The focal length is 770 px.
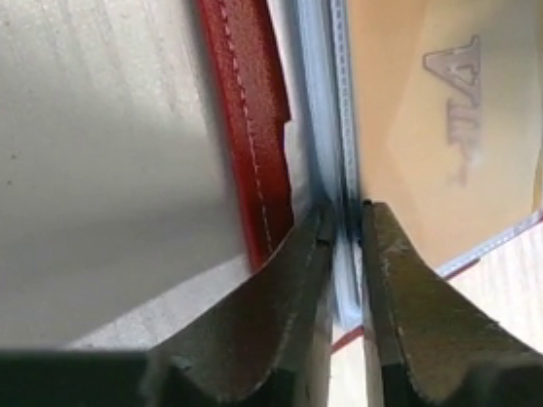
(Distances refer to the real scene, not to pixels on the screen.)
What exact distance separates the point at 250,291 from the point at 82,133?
41 mm

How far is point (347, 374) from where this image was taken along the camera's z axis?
0.173 metres

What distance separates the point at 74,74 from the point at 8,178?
0.060ft

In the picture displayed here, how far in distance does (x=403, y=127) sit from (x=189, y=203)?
1.69 inches

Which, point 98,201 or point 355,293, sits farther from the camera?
point 355,293

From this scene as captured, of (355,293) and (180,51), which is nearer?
(180,51)

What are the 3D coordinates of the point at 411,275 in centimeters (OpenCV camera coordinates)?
(1.9, 1.0, 10.3)

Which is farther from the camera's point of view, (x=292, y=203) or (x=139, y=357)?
(x=292, y=203)

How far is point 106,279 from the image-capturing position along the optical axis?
13.3 centimetres

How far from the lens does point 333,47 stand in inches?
5.23

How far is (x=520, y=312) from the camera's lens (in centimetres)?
20.4

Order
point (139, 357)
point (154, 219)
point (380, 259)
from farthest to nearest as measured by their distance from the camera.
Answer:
point (154, 219) → point (380, 259) → point (139, 357)

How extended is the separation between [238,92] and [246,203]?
0.069 ft

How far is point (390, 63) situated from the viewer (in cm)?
13.8

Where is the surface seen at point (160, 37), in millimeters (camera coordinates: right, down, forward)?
(-18, -27, 124)

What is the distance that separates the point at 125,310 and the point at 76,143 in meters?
0.032

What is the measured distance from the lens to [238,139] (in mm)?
136

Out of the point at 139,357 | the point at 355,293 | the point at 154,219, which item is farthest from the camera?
the point at 355,293

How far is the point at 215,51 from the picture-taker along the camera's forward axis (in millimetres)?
128

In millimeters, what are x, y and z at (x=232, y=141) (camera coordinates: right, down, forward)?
(-7, -11, 136)

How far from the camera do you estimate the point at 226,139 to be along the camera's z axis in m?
0.137

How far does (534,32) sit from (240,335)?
0.106 metres

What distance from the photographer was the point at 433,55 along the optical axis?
0.468ft
